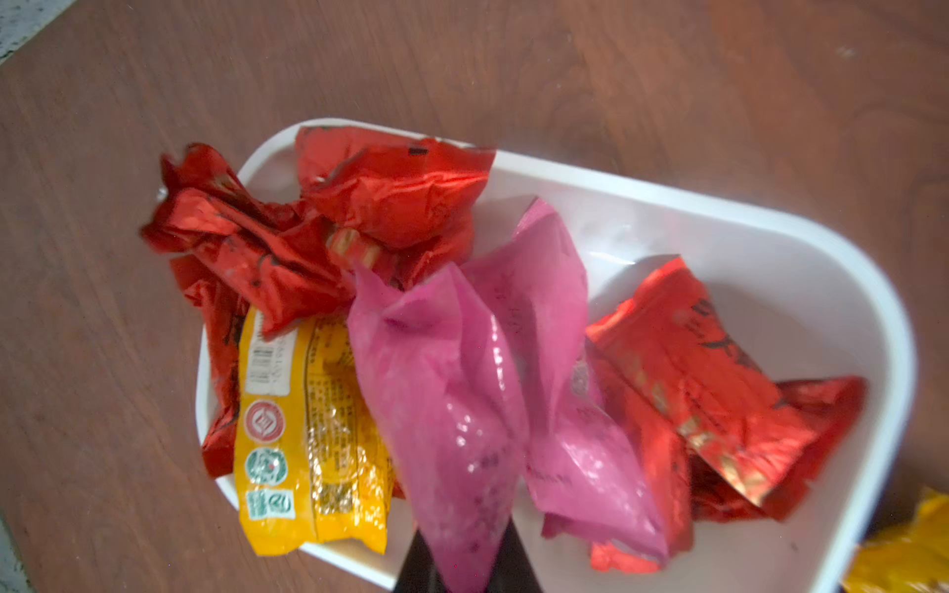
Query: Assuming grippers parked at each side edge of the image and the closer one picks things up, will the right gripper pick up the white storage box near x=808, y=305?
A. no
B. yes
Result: B
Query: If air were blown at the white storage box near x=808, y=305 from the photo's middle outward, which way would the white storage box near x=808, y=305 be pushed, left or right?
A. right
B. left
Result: A
